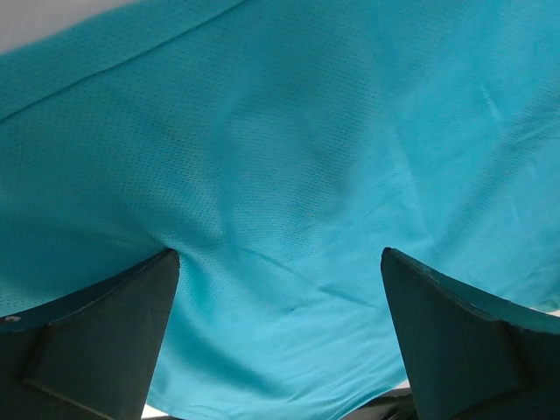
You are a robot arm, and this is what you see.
[request] how far ahead of the gripper tips is the teal cloth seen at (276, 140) along its axis
[reply] about 2.3 centimeters
[request] Determine whether the gripper is lined up with the teal cloth to a tolerance of 2.4 centimeters. (yes/no)
[reply] no
